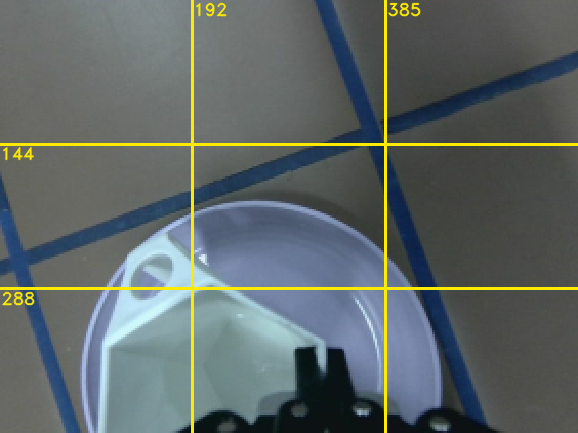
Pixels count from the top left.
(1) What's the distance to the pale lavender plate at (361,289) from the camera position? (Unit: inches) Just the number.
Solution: 9.4
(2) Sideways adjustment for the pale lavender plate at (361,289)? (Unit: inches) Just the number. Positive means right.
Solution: 1.1
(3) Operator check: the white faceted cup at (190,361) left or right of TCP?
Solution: left
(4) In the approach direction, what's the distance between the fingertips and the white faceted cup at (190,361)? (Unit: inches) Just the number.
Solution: 1.6
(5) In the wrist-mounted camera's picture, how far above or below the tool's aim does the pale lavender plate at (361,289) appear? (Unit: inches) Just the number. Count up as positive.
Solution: 0.3
